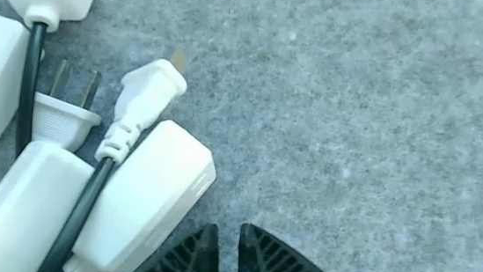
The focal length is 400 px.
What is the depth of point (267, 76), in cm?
15.8
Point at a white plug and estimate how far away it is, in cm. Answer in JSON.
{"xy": [145, 90], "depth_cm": 13.2}
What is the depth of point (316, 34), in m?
0.163
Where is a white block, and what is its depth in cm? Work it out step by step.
Pixel: (141, 200)
Endpoints: (90, 264), (196, 139)
Span in pixels = sqrt((196 - 90)^2 + (264 - 139)^2) = 164 px
Actual span ≈ 4.7 cm
Depth = focal length * actual span / span in pixels = 400 * 4.7 / 164 = 11.5 cm
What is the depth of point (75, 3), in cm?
14.8
